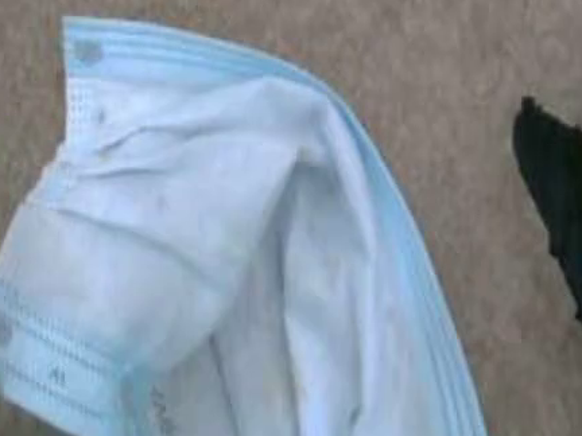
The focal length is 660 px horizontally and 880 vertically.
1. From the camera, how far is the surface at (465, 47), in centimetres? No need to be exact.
21
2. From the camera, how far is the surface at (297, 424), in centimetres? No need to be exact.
16
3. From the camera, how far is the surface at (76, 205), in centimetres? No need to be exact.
17
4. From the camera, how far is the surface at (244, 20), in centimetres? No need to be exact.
20
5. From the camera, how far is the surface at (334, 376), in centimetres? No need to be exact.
17
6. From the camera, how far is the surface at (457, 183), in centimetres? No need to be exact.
20
